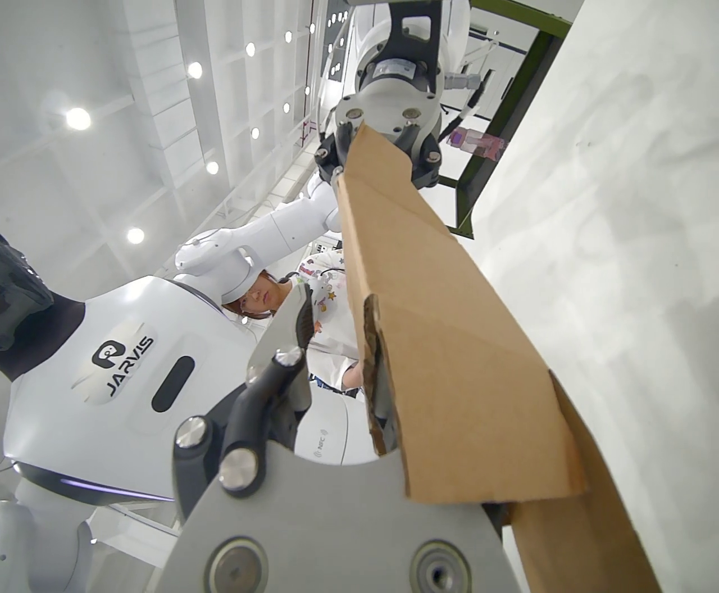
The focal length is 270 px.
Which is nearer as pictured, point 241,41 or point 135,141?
point 135,141

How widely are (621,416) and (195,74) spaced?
567.1 cm

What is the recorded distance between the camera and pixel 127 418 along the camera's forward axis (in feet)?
0.899

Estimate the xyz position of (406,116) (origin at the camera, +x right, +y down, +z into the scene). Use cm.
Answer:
(3.5, -10.4, 17.0)

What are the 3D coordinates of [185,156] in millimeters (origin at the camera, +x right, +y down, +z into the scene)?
(-2786, -2031, 4341)

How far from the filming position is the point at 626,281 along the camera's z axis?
20.1 centimetres

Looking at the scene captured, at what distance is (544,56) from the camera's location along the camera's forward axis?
621 millimetres

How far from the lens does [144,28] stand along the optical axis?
306.9 centimetres

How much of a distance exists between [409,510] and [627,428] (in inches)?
8.98

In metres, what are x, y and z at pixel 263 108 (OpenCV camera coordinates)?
(-1.814, -3.448, 5.306)

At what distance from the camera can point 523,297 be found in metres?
0.333

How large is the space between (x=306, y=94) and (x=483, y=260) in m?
7.339

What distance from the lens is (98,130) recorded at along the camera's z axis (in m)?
3.162

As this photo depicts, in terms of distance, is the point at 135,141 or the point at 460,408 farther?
the point at 135,141

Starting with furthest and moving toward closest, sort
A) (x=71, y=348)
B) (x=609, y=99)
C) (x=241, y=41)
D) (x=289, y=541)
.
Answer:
(x=241, y=41), (x=71, y=348), (x=609, y=99), (x=289, y=541)

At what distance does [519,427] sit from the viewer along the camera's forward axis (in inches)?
2.64

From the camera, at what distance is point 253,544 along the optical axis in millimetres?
46

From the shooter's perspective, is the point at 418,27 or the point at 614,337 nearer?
the point at 418,27

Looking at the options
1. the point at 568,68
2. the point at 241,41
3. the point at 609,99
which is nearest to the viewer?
the point at 609,99

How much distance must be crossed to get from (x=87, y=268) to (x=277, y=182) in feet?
13.216

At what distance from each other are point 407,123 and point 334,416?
42.4 cm

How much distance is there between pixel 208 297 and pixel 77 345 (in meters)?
0.190

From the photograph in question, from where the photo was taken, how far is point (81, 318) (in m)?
0.327
